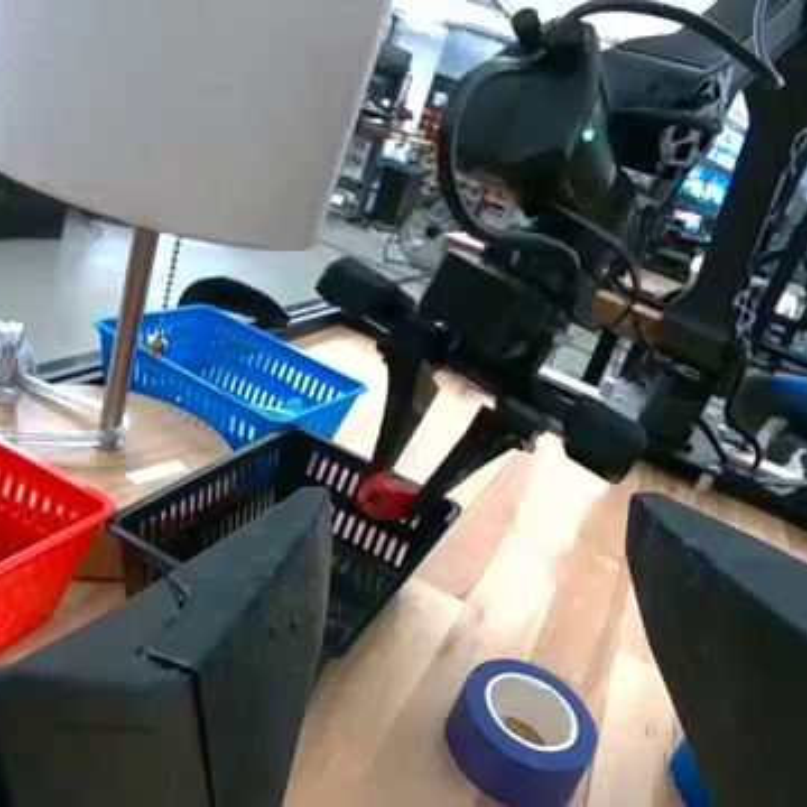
distance gripper fingertips→the blue tape roll seen at <525, 749>? Reply in plain English.
I estimate 23.1 cm.
